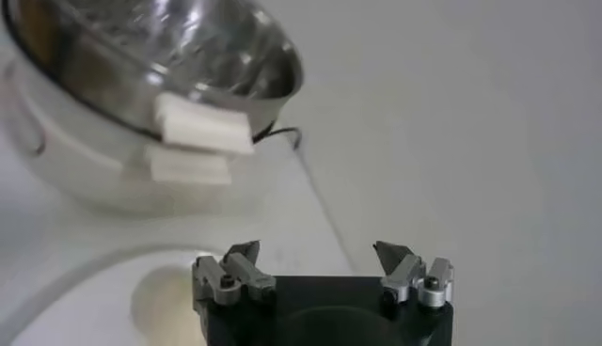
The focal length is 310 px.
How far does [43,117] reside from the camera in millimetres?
300

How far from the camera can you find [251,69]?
433 mm

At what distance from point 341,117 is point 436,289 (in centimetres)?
49.5

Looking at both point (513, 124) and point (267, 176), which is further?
point (267, 176)

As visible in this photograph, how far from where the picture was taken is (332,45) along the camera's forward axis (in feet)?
2.10

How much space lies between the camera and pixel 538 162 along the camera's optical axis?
0.38 m

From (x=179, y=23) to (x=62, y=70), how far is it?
21.3cm

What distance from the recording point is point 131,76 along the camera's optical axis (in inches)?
9.47

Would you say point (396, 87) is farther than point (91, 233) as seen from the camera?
Yes

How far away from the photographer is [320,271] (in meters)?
0.50

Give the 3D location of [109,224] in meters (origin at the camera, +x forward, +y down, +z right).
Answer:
(0.358, 0.055, -0.226)

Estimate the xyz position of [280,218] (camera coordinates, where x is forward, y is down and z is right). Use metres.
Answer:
(0.525, 0.070, -0.040)

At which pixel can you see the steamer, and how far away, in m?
(142,86), 0.245 m

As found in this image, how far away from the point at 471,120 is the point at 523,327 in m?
0.27

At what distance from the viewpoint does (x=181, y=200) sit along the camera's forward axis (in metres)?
0.43

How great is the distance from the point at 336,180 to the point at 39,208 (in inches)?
17.71

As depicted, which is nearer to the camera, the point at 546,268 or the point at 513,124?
the point at 546,268

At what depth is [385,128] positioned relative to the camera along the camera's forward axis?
0.54 meters
